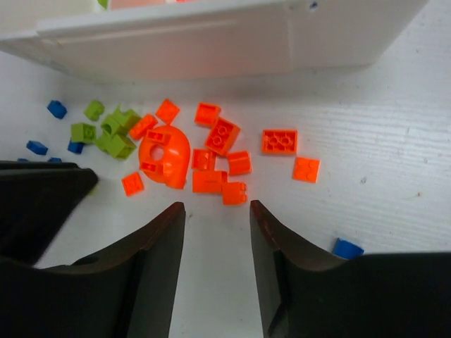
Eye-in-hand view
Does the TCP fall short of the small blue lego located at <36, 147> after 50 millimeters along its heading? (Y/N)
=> Y
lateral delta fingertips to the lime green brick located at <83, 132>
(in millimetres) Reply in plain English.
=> Just about 116 millimeters to the left.
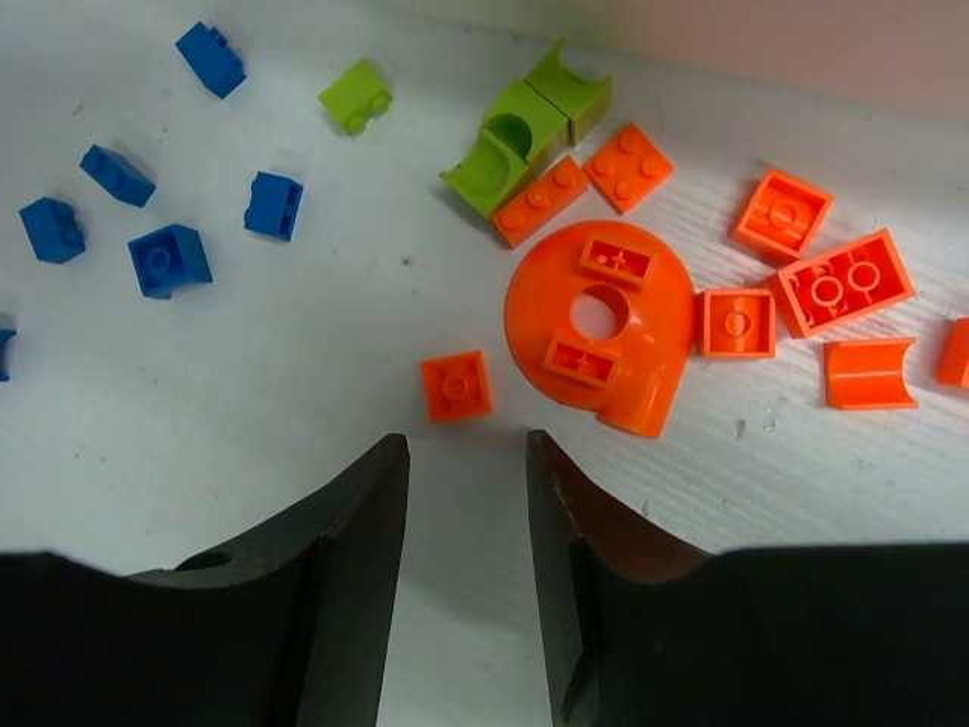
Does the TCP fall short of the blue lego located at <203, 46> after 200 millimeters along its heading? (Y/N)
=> N
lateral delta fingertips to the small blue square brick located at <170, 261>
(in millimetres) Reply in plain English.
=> Just about 80 millimeters to the left.
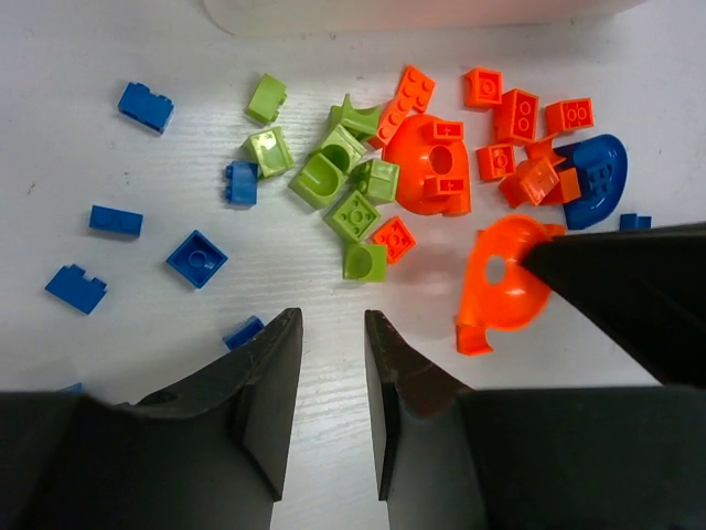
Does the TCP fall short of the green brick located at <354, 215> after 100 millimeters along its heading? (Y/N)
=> N
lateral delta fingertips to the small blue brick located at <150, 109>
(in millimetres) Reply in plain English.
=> Just about 66 millimeters to the left.
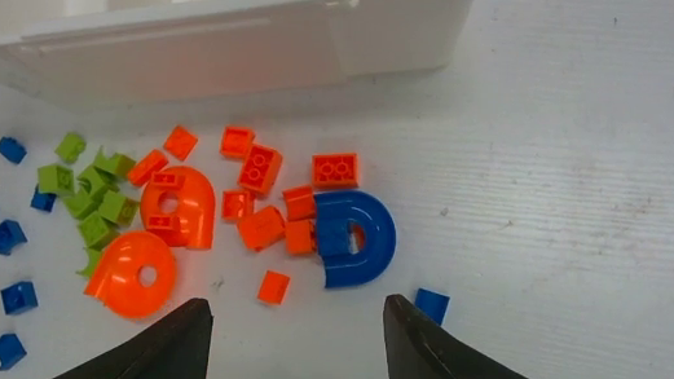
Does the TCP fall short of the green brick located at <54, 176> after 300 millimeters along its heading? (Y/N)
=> N
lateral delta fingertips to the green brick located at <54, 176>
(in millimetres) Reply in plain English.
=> Just about 146 millimeters to the left.
